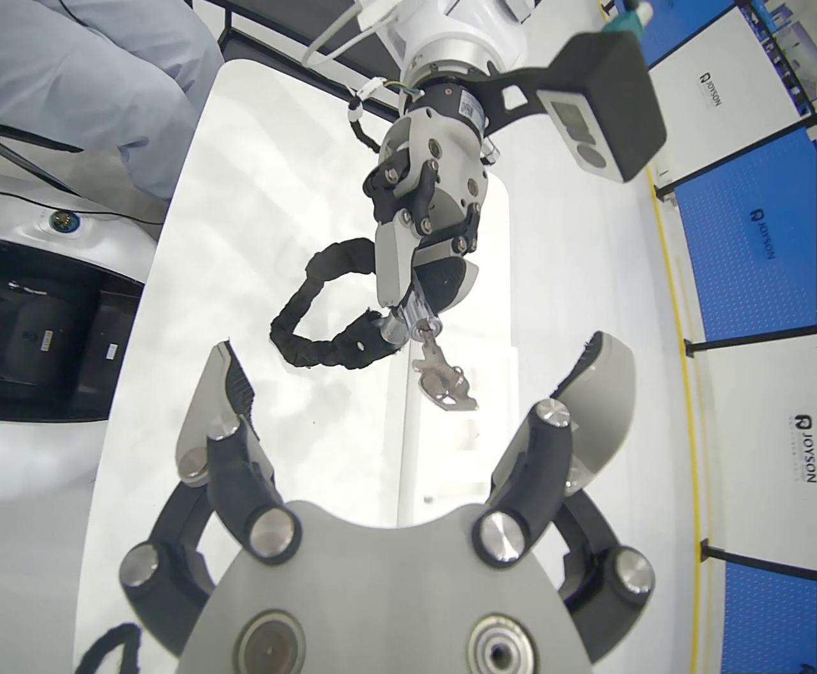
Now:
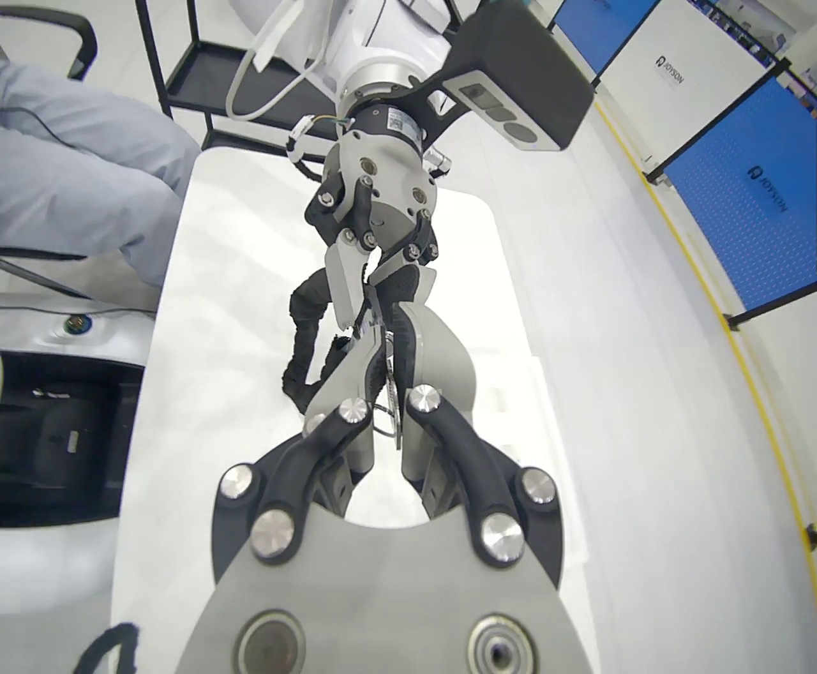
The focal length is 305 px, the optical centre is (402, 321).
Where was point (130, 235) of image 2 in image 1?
[134, 136]
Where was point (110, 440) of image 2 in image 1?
[85, 345]
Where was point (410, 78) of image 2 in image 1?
[488, 63]
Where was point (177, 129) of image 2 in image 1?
[200, 24]
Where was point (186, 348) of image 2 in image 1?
[187, 275]
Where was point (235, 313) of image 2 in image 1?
[241, 248]
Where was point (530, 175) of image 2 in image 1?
[548, 159]
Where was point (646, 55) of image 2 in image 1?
[694, 67]
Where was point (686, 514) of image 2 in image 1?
[601, 505]
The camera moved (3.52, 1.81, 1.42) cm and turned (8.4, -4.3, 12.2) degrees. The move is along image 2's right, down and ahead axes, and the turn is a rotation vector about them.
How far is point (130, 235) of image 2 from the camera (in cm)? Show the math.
In image 1: (134, 136)
Lens distortion: too large to triangulate
Estimated depth ≈ 53.5 cm
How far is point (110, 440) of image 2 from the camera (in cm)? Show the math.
In image 1: (85, 345)
Lens distortion: too large to triangulate
Estimated depth ≈ 57.1 cm
